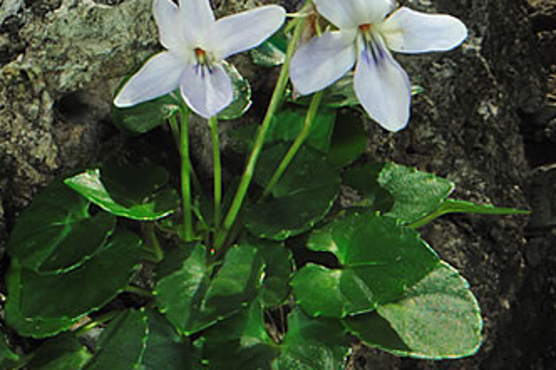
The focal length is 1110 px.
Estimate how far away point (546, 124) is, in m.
0.255
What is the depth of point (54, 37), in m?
0.198
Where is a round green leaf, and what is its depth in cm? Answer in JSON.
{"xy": [360, 265], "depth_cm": 17.6}
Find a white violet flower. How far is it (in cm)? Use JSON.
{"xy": [367, 41], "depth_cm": 16.4}
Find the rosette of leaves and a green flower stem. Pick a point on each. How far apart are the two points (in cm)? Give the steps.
Rosette of leaves: pixel (231, 287), depth ≈ 17.1 cm
Green flower stem: pixel (258, 143), depth ≈ 18.3 cm
Gap across the image ≈ 2.2 cm
Depth gap = 18.3 − 17.1 = 1.2 cm
Distance = √(gap across the image² + depth gap²) = √(2.2² + 1.2²) = 2.5 cm
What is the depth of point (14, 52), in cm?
19.8
